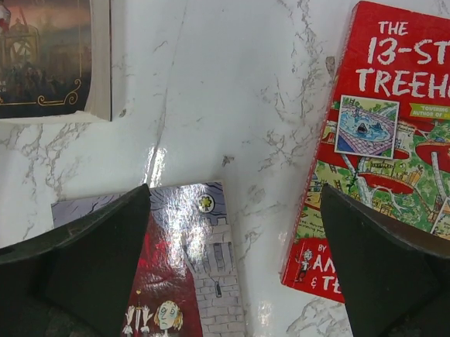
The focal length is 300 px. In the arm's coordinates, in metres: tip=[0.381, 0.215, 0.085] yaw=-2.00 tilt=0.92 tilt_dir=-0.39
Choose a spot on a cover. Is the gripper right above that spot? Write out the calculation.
Cover: at (185, 294)
Spot straight below the gripper: (239, 185)
Gap right in the picture ≈ -0.038 m
Gap up in the picture ≈ -0.076 m
Picture right, in the arm's axes = (cos(yaw), sin(yaw)) = (cos(-2.00), sin(-2.00)) = (-0.416, -0.909)
Picture up, in the arm's axes = (-sin(yaw), cos(yaw)) = (0.909, -0.416)
Move = gap right × picture right + gap up × picture up = -0.038 × (-0.416, -0.909) + (-0.076) × (0.909, -0.416) = (-0.053, 0.066) m
Target = tip + move = (0.381, 0.215) + (-0.053, 0.066) = (0.328, 0.281) m
Length of the move = √((-0.053)² + 0.066²) = 0.085 m
Lined up (within 0.02 m)? 0.085 ≥ 0.02, so no
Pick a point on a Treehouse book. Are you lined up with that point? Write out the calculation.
Treehouse book: at (402, 147)
Spot straight below the gripper: (239, 185)
Gap right in the picture ≈ 0.108 m
Gap up in the picture ≈ 0.025 m
Picture right, in the arm's axes = (cos(yaw), sin(yaw)) = (cos(-2.00), sin(-2.00)) = (-0.416, -0.909)
Picture up, in the arm's axes = (-sin(yaw), cos(yaw)) = (0.909, -0.416)
Move = gap right × picture right + gap up × picture up = 0.108 × (-0.416, -0.909) + 0.025 × (0.909, -0.416) = (-0.022, -0.109) m
Target = tip + move = (0.381, 0.215) + (-0.022, -0.109) = (0.359, 0.106) m
Length of the move = √((-0.022)² + (-0.109)²) = 0.111 m
Lined up (within 0.02 m)? 0.111 ≥ 0.02, so no
